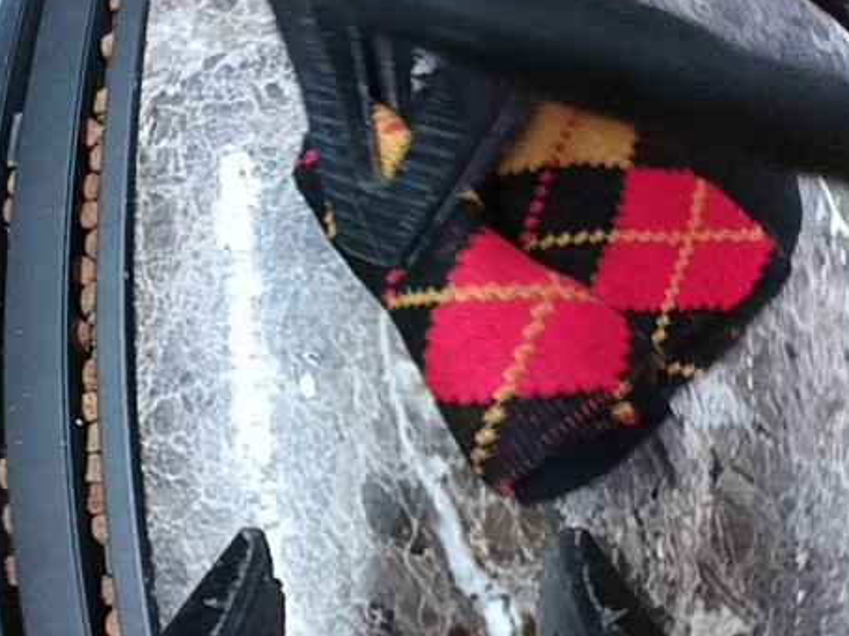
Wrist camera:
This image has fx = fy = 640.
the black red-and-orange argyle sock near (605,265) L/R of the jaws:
right
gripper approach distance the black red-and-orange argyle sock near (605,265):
6.4 centimetres
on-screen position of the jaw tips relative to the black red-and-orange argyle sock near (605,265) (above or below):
below
